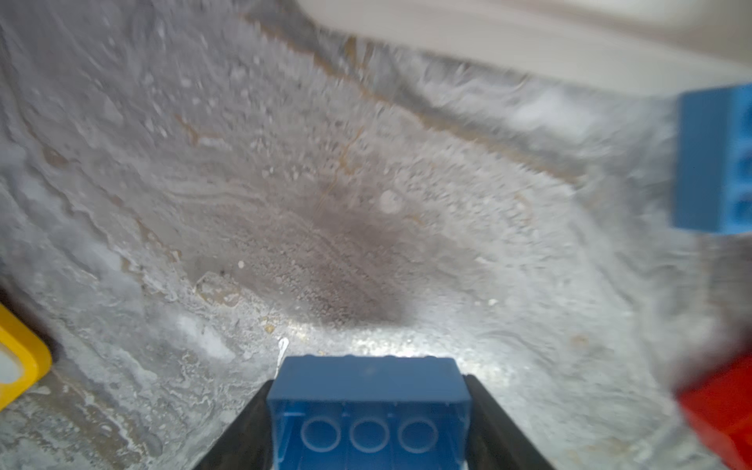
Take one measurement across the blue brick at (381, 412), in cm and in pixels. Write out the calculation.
Real span ≈ 6.2 cm
Edges: (271, 412), (470, 412)
Apparent span = 470 − 271 = 199 px
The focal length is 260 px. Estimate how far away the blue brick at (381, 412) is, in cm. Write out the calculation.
Distance = focal length × real span / apparent span = 260 × 6.2 / 199 = 8.1 cm
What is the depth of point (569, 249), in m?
0.129
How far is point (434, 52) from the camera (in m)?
0.110
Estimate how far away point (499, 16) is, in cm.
10.7
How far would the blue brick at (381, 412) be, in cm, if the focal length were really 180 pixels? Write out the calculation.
Distance = focal length × real span / apparent span = 180 × 6.2 / 199 = 5.6 cm
